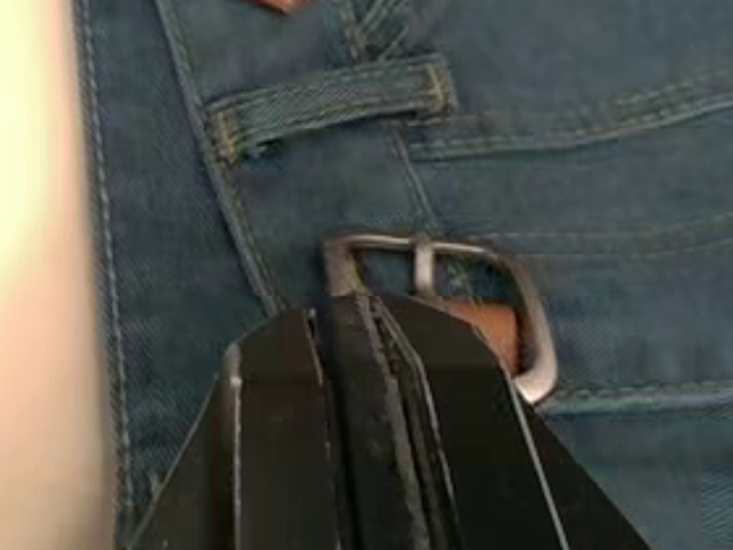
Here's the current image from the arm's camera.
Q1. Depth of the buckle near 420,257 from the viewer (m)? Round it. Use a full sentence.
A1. Measured from the camera, the buckle near 420,257 is 0.16m away.

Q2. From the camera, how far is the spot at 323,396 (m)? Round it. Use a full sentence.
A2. The spot at 323,396 lies at roughly 0.07m from the camera.

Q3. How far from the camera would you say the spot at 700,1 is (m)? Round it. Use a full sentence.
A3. From the viewpoint of this photo, the spot at 700,1 is 0.24m away.

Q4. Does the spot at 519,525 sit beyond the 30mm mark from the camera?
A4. yes

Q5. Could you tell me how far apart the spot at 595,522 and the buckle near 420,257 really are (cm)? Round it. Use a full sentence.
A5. The distance separating the spot at 595,522 and the buckle near 420,257 is roughly 10cm.

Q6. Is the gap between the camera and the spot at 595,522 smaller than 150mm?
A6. yes

